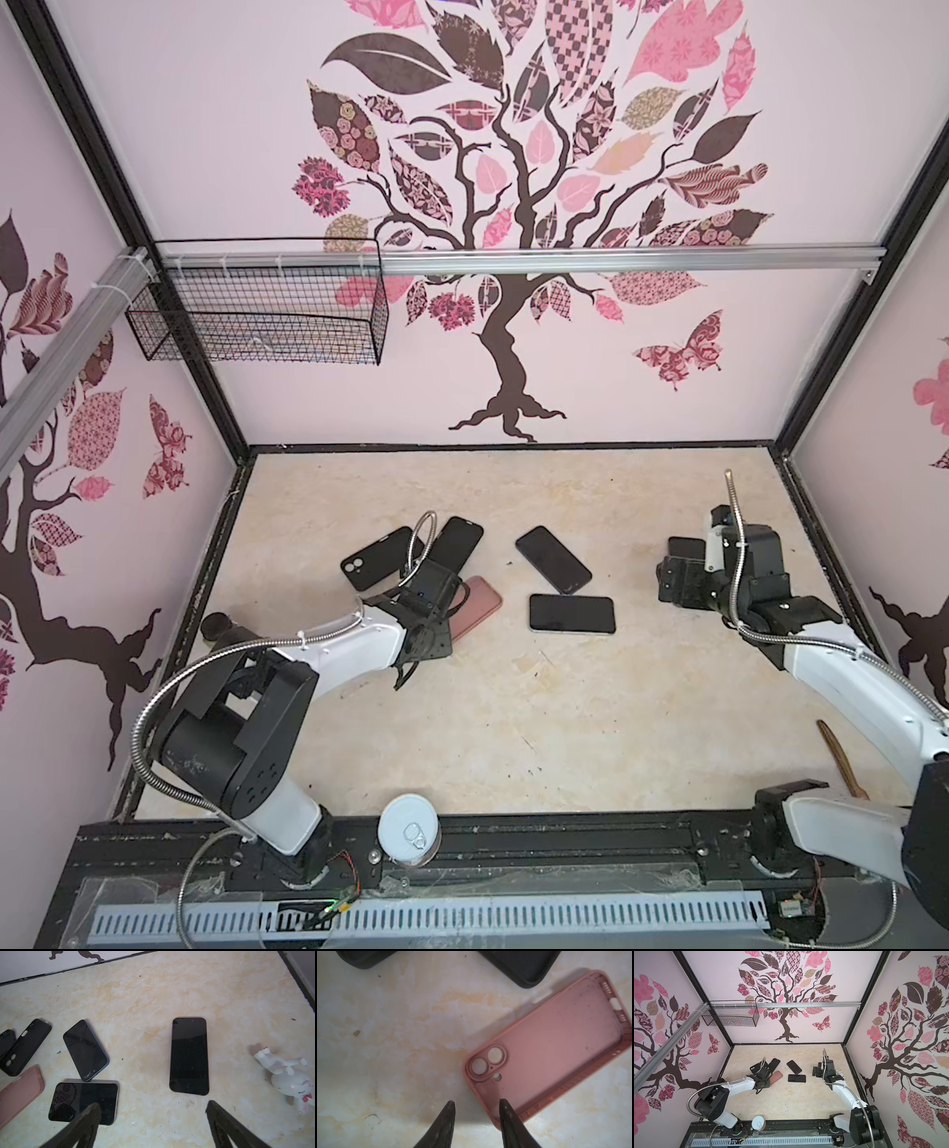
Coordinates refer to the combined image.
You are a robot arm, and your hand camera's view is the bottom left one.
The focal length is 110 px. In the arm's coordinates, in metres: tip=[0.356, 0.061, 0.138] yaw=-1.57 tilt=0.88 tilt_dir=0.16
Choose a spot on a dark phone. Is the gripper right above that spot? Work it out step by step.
Dark phone: pixel (189, 1056)
Going straight down, the gripper lands at: (164, 1100)
Offset right in the picture ≈ 0.054 m
Offset up in the picture ≈ 0.075 m
Picture right, in the arm's axes = (cos(yaw), sin(yaw)) = (cos(-1.57), sin(-1.57)) = (0.001, -1.000)
Picture up, in the arm's axes = (-sin(yaw), cos(yaw)) = (1.000, 0.001)
Move = offset right × picture right + offset up × picture up = 0.054 × (0.001, -1.000) + 0.075 × (1.000, 0.001) = (0.075, -0.054) m
Goal = tip + move = (0.356, 0.061) + (0.075, -0.054) = (0.431, 0.007) m
Distance to move = √(0.075² + (-0.054)²) = 0.092 m
Lined up (within 0.02 m)? 0.092 ≥ 0.02, so no
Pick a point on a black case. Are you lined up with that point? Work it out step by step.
Black case: pixel (23, 1048)
Going straight down, the gripper lands at: (164, 1100)
Offset right in the picture ≈ -0.388 m
Offset up in the picture ≈ 0.123 m
Picture right, in the arm's axes = (cos(yaw), sin(yaw)) = (cos(-1.57), sin(-1.57)) = (0.001, -1.000)
Picture up, in the arm's axes = (-sin(yaw), cos(yaw)) = (1.000, 0.001)
Move = offset right × picture right + offset up × picture up = -0.388 × (0.001, -1.000) + 0.123 × (1.000, 0.001) = (0.123, 0.388) m
Goal = tip + move = (0.356, 0.061) + (0.123, 0.388) = (0.479, 0.449) m
Distance to move = √(0.123² + 0.388²) = 0.407 m
Lined up (within 0.02 m)? 0.407 ≥ 0.02, so no
